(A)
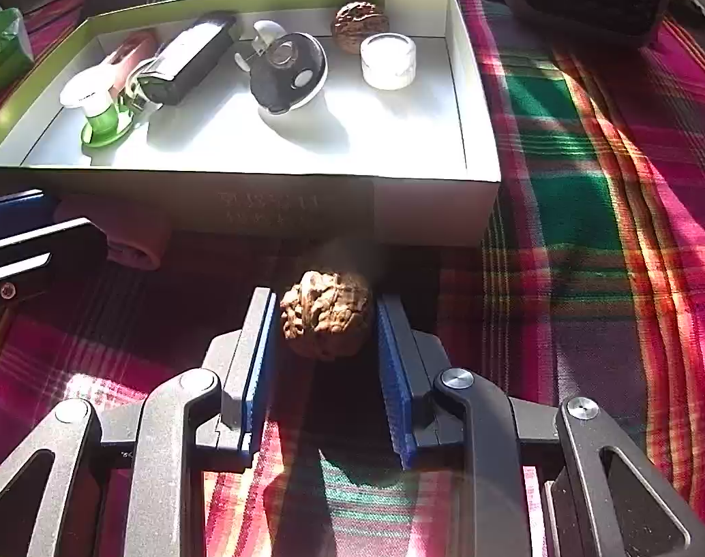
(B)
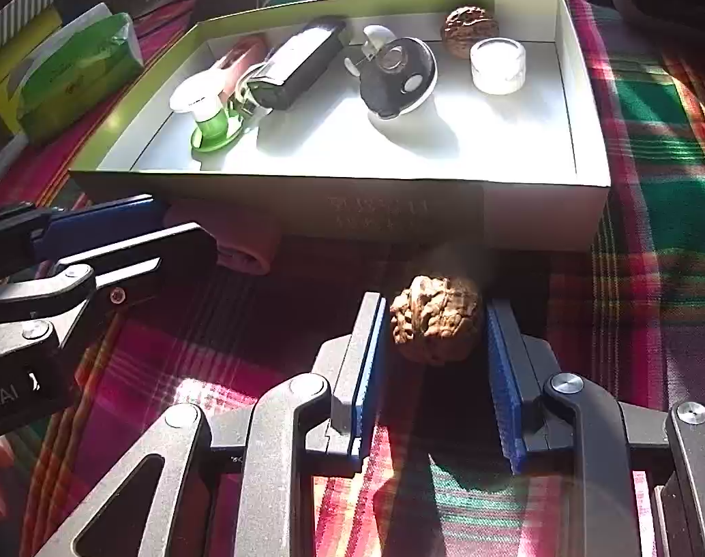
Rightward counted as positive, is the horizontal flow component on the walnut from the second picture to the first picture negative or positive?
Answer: negative
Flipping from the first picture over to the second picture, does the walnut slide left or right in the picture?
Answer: right
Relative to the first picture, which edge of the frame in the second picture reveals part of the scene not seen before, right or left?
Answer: left
